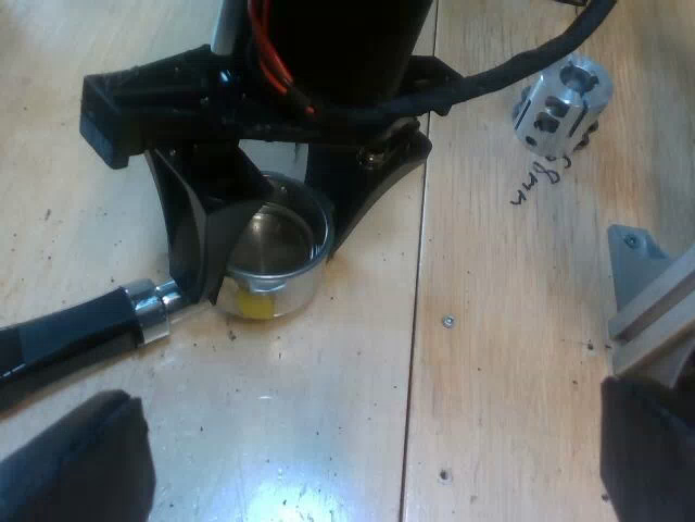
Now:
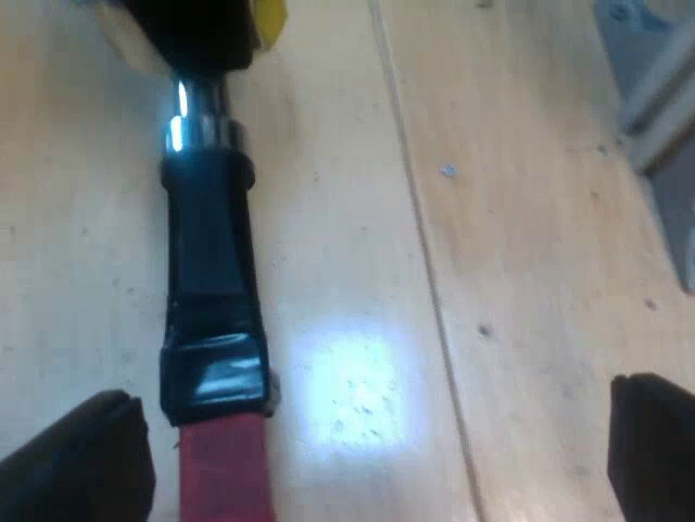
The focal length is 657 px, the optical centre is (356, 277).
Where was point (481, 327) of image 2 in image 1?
[442, 471]
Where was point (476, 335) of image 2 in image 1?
[436, 477]
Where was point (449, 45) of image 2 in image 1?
[477, 223]
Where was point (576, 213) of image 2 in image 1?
[554, 395]
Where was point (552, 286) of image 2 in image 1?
[518, 453]
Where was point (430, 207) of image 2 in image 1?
[426, 348]
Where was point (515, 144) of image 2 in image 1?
[514, 319]
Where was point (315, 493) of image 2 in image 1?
out of view
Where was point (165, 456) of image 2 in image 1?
hidden
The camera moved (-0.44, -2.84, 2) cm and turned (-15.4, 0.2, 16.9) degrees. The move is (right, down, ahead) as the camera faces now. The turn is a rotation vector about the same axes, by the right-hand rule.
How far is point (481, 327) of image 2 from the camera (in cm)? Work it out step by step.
Same point in image 1: (442, 471)
Lens distortion: small
With the camera's turn undone = (442, 471) rotated by (15.4, -0.2, -16.9) degrees = (462, 260)
Shift in y = 260 − 327 = -67 px
Pixels from centre = 260 − 277 = -17 px
Depth = (focal length × move down − pixels from centre × move ahead) / shift = (657 × (-2.84) − (-17) × 2) / (-67) = (-1865.88 − (-34)) / (-67) = -1831.88 / (-67) = 27.3 cm
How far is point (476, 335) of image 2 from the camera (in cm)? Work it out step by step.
Same point in image 1: (436, 477)
Lens distortion: small
With the camera's turn undone = (436, 477) rotated by (15.4, -0.2, -16.9) degrees = (458, 267)
Shift in y = 267 − 335 = -68 px
Pixels from centre = 267 − 277 = -10 px
Depth = (focal length × move down − pixels from centre × move ahead) / shift = (657 × (-2.84) − (-10) × 2) / (-68) = (-1865.88 − (-20)) / (-68) = -1845.88 / (-68) = 27.1 cm
